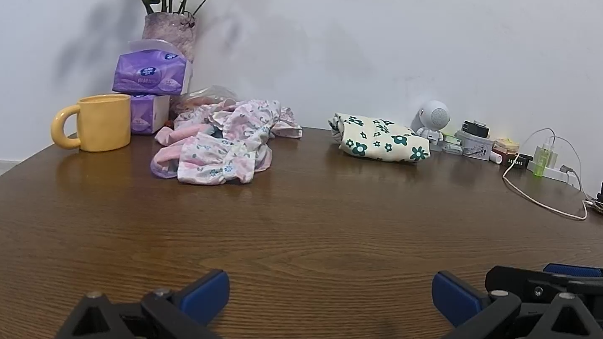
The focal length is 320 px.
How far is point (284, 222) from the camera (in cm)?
28.8
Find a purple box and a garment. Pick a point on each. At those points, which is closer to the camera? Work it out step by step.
Purple box: at (151, 71), depth ≈ 43.6 cm
Garment: at (363, 137), depth ≈ 55.0 cm
Comparison: 43.6 < 55.0
Closer: purple box
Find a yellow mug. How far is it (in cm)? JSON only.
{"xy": [104, 116], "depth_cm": 35.4}
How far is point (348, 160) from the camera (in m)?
0.526
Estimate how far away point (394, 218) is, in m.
0.340
